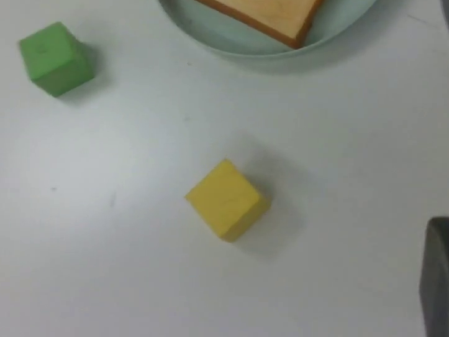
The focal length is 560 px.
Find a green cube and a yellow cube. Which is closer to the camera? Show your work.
Green cube: pixel (60, 70), depth: about 40.0 cm
Yellow cube: pixel (226, 199), depth: about 34.1 cm
Depths: 34.1 < 40.0
Closer: yellow cube
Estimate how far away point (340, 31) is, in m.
0.38
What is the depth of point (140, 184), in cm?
39.1
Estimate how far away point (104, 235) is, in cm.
38.4
